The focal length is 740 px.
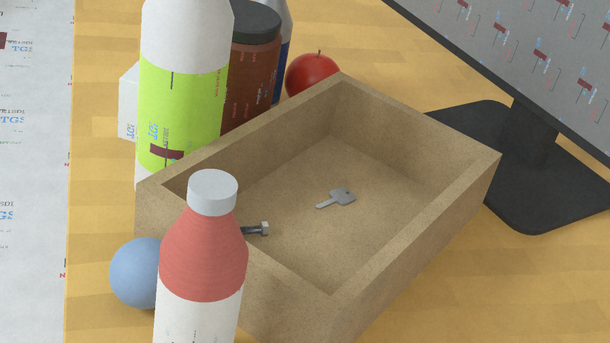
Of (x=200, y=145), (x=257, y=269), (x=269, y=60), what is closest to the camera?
(x=257, y=269)

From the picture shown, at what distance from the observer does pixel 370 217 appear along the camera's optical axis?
0.73 metres

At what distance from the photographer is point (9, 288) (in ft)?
4.46

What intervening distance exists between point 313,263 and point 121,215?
0.596 feet

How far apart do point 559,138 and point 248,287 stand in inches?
20.85

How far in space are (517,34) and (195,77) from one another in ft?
1.26

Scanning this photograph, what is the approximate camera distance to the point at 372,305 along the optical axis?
59.4 cm

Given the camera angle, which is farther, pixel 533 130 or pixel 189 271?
pixel 533 130

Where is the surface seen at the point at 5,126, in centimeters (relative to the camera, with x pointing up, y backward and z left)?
(10.5, -173.9, 70.7)

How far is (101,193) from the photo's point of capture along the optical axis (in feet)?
2.28

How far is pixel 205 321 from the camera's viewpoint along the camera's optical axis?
477mm

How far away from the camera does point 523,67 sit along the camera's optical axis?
804 millimetres

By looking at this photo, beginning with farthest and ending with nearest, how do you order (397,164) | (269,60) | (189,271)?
(397,164)
(269,60)
(189,271)

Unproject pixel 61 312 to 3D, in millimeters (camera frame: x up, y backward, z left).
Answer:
(-255, -1336, 442)

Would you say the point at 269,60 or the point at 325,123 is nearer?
the point at 269,60

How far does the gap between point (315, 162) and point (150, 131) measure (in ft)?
0.68

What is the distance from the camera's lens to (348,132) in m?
0.82

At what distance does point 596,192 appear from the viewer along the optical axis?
825 millimetres

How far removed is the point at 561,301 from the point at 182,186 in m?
0.36

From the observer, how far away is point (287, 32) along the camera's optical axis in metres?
0.79

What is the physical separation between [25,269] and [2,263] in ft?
0.15

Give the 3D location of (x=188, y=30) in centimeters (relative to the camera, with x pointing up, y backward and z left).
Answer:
(11.1, -58.1, 9.2)

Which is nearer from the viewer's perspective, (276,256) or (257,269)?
(257,269)
